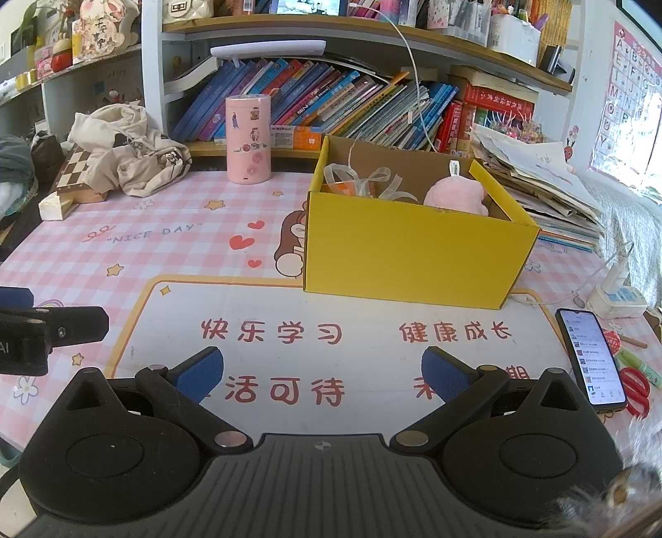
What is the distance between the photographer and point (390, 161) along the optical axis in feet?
1.442

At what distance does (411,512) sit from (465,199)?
35.3 cm

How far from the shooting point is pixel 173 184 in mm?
544

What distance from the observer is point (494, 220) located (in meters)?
0.259

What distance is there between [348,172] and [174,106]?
51.7 cm

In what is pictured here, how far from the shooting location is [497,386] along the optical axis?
0.240ft

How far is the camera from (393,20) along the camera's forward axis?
0.437 metres

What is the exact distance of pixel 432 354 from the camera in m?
0.123

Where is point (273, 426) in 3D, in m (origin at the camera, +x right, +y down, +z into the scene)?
(-0.036, 0.117, 0.220)

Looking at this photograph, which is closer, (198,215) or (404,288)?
(404,288)

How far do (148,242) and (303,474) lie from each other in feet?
1.411

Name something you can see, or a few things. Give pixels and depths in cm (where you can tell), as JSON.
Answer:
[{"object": "phone", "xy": [592, 358]}, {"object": "pink plush toy", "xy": [457, 196], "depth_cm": 32.9}, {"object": "yellow box", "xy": [414, 248], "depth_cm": 28.8}]

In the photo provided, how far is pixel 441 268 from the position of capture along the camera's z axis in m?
0.301

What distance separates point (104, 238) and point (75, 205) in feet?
0.651

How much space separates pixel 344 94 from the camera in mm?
587

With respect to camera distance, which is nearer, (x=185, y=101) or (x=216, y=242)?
(x=216, y=242)

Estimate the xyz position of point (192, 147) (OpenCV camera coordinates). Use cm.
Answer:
(-28.4, -29.0, 61.3)

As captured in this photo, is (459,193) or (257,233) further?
(257,233)
